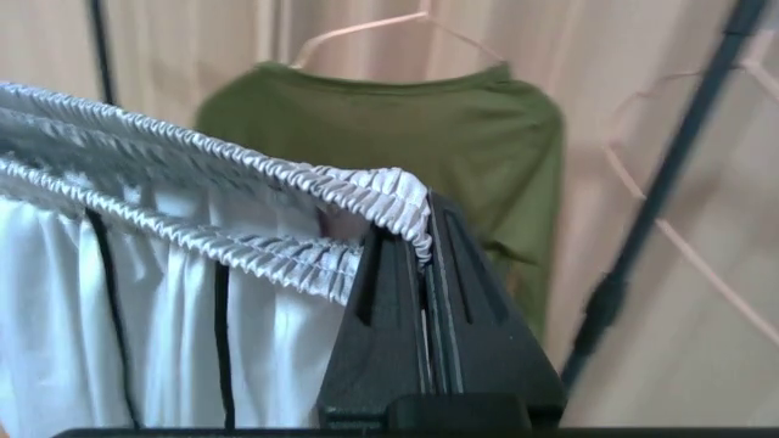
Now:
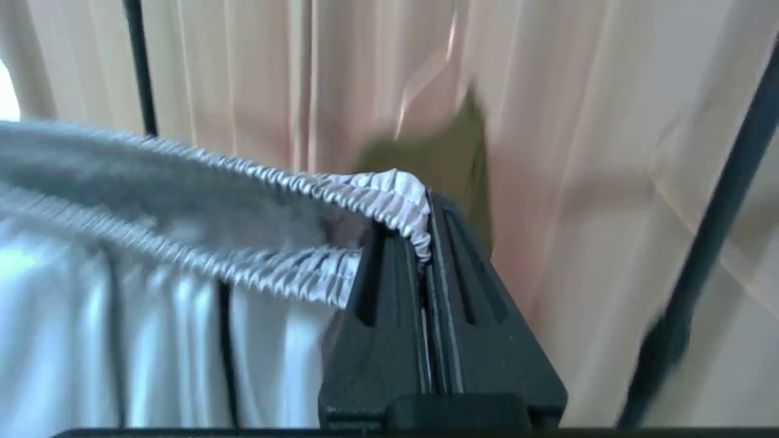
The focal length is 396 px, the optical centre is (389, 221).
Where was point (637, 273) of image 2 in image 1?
[588, 237]
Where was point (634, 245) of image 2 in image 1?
[587, 211]
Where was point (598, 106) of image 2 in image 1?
[560, 78]
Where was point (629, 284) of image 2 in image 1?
[581, 247]
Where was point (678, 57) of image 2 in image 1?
[635, 34]
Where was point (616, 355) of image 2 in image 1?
[566, 313]
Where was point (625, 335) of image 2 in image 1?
[574, 294]
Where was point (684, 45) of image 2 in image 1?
[641, 22]
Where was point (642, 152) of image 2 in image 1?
[598, 124]
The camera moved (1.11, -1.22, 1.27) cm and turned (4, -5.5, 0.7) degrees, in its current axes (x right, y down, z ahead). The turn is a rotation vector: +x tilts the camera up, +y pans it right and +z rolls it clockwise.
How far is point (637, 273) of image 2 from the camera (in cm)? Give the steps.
Match in image 1: (588, 237)
Lens distortion: small
Without the rotation = (588, 237) rotated by (-4, 5.5, -0.7) degrees = (640, 264)
Parallax in y = 264 - 273 = -9 px, too small to triangulate
Depth ≈ 58.2 cm
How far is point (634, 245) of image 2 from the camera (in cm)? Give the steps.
Match in image 1: (587, 211)
Lens distortion: small
Without the rotation = (587, 211) rotated by (-4, 5.5, -0.7) degrees = (637, 236)
Parallax in y = 236 - 245 = -9 px, too small to triangulate
Depth ≈ 56.8 cm
